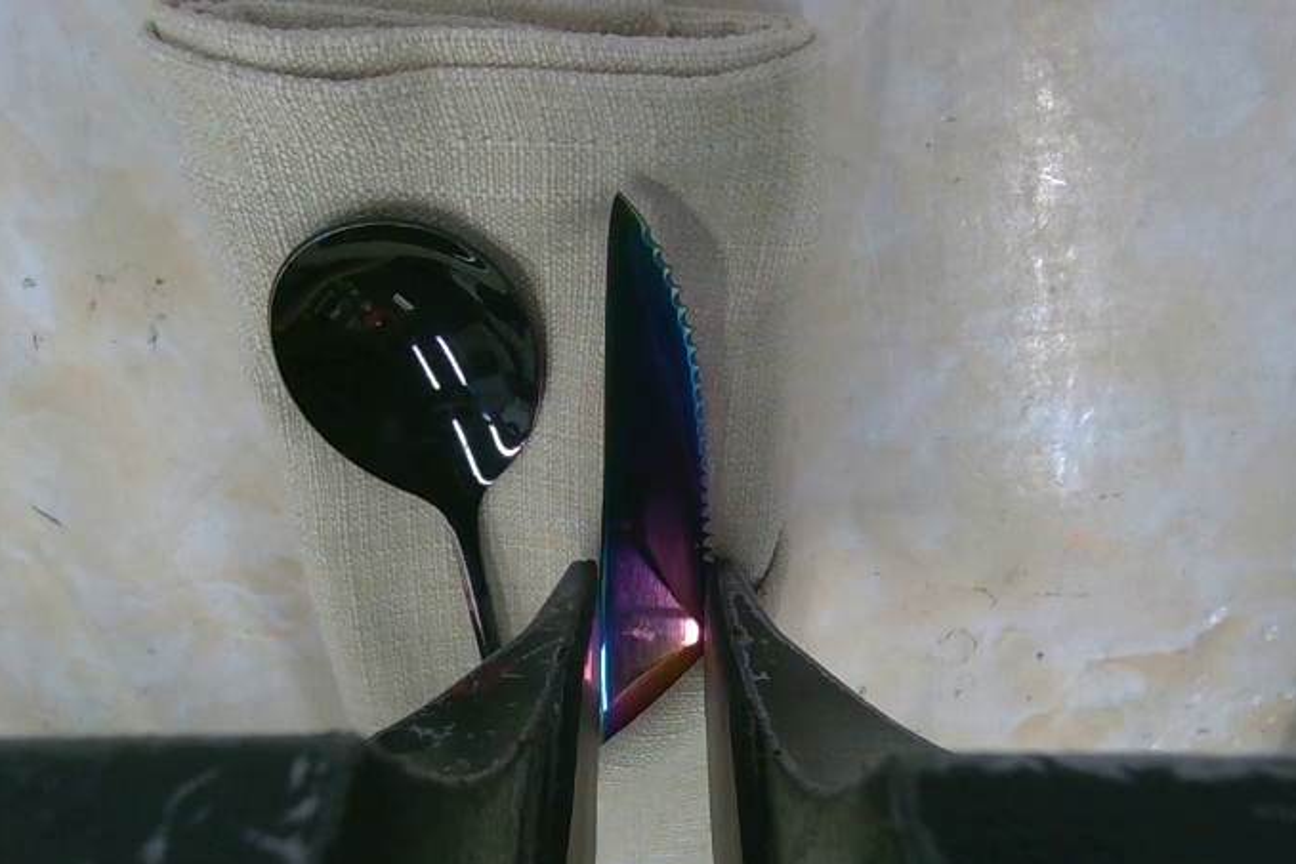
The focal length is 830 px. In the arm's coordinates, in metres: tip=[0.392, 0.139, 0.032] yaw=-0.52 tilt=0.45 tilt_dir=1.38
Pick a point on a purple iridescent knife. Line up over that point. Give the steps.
Purple iridescent knife: pixel (655, 487)
Where the gripper would land: (659, 577)
Gap right in the image ≈ 0.000 m
Gap up in the image ≈ 0.020 m
Image right, in the arm's axes = (cos(yaw), sin(yaw)) = (cos(-0.52), sin(-0.52)) = (0.868, -0.497)
Image up, in the arm's axes = (-sin(yaw), cos(yaw)) = (0.497, 0.868)
Move = gap right · image right + gap up · image up = 0.000 · (0.868, -0.497) + 0.020 · (0.497, 0.868) = (0.010, 0.017) m
Target = tip + move = (0.392, 0.139) + (0.010, 0.017) = (0.402, 0.156) m
Distance to move = √(0.010² + 0.017²) = 0.01972 m
Lined up already (within 0.02 m)? 0.01972 < 0.02, so yes
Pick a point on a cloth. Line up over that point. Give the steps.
Cloth: pixel (464, 115)
Where the gripper would land: (659, 577)
Gap right in the image ≈ -0.028 m
Gap up in the image ≈ 0.077 m
Image right, in the arm's axes = (cos(yaw), sin(yaw)) = (cos(-0.52), sin(-0.52)) = (0.868, -0.497)
Image up, in the arm's axes = (-sin(yaw), cos(yaw)) = (0.497, 0.868)
Move = gap right · image right + gap up · image up = -0.028 · (0.868, -0.497) + 0.077 · (0.497, 0.868) = (0.014, 0.081) m
Target = tip + move = (0.392, 0.139) + (0.014, 0.081) = (0.406, 0.220) m
Distance to move = √(0.014² + 0.081²) = 0.082 m
Lined up already (within 0.02 m)? 0.082 ≥ 0.02, so no
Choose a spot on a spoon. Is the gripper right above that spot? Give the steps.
Spoon: pixel (403, 332)
Where the gripper would land: (659, 577)
Gap right in the image ≈ -0.040 m
Gap up in the image ≈ 0.045 m
Image right, in the arm's axes = (cos(yaw), sin(yaw)) = (cos(-0.52), sin(-0.52)) = (0.868, -0.497)
Image up, in the arm's axes = (-sin(yaw), cos(yaw)) = (0.497, 0.868)
Move = gap right · image right + gap up · image up = -0.040 · (0.868, -0.497) + 0.045 · (0.497, 0.868) = (-0.012, 0.059) m
Target = tip + move = (0.392, 0.139) + (-0.012, 0.059) = (0.380, 0.198) m
Distance to move = √((-0.012)² + 0.059²) = 0.060 m
Lined up (within 0.02 m)? 0.060 ≥ 0.02, so no
